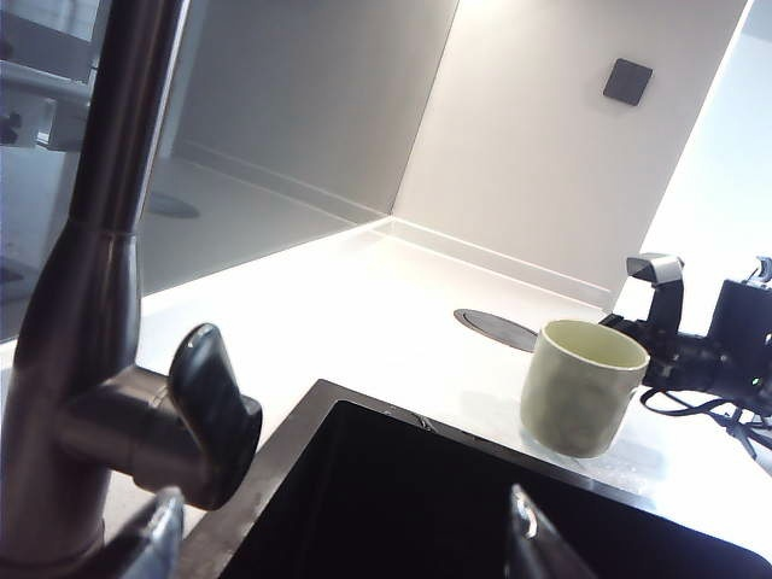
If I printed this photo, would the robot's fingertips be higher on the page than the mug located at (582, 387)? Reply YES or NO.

NO.

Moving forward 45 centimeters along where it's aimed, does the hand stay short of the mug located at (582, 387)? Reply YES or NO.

NO.

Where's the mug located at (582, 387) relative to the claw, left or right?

Relative to the end effector, the mug located at (582, 387) falls on the right.

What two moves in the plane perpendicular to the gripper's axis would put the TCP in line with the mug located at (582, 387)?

To line the gripper up with the mug located at (582, 387) in its own frame, it should move 15.8 centimeters to the right and 20.6 centimeters down.

